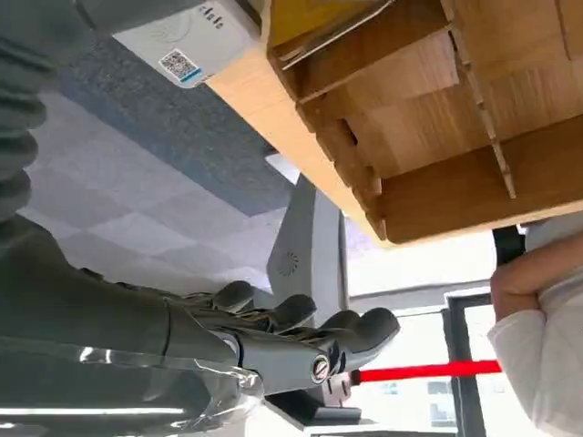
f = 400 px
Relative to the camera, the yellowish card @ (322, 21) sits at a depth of 225mm.
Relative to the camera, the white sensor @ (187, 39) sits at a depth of 274mm.
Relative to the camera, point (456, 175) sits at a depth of 298mm.
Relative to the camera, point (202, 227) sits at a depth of 2325mm.
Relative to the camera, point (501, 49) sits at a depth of 234mm.
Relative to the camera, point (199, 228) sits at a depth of 2325mm.
